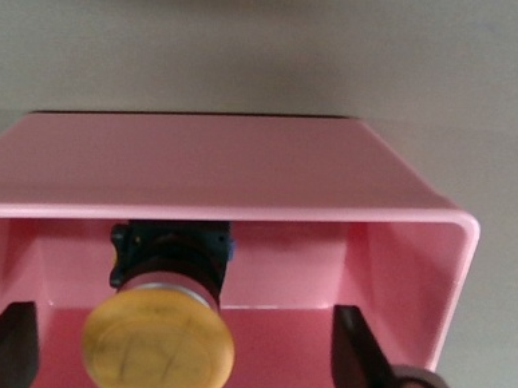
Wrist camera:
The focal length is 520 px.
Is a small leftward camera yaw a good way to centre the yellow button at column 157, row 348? yes
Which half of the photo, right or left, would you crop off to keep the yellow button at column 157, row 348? right
